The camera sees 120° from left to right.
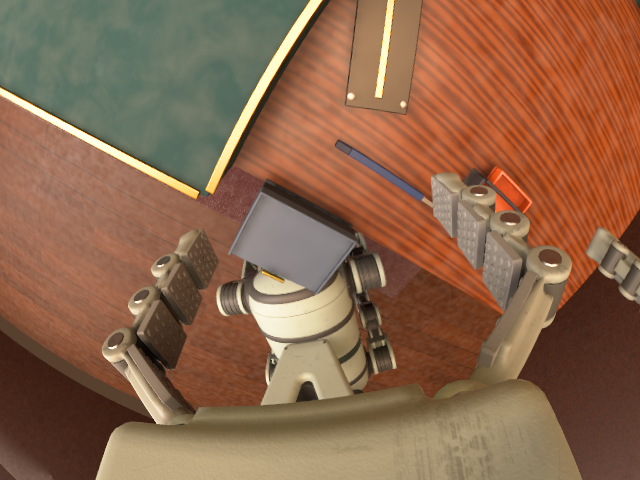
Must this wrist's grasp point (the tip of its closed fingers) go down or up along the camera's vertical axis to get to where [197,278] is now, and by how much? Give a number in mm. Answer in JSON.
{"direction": "down", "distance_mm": 28}

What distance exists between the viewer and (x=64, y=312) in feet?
5.448

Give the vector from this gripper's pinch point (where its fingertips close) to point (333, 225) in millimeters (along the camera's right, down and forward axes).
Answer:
(21, -12, 300)

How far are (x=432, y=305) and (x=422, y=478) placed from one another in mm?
1756

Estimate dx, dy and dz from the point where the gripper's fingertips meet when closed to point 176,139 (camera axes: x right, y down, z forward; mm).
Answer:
(-157, -101, 148)

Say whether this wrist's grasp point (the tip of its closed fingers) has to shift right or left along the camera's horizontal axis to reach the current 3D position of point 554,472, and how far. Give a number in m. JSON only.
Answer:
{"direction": "right", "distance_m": 0.031}

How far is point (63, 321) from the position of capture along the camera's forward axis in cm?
171.3

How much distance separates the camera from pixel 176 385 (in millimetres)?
2050

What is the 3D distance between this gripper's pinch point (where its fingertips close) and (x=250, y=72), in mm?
207

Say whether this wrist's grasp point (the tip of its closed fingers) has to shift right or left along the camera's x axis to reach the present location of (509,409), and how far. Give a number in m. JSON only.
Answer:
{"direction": "right", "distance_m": 0.028}

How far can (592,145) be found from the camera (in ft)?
1.377

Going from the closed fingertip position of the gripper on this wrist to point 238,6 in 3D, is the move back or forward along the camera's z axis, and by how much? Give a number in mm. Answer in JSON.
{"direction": "forward", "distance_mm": 80}

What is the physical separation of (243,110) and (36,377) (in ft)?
11.683

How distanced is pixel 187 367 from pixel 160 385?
7.314 ft

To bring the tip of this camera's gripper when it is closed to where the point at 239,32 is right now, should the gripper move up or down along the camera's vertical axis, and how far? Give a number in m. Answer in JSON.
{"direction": "up", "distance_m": 0.194}

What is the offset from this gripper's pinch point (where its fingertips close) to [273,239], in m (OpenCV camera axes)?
(-0.068, 0.009, 0.302)

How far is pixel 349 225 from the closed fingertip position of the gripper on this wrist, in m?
0.350

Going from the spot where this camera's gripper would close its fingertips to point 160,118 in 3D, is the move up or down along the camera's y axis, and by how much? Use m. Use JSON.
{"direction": "up", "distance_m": 0.123}

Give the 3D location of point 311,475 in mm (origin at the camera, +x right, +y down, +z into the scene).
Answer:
(-1, 32, 33)

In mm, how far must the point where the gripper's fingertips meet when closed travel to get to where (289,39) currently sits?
208
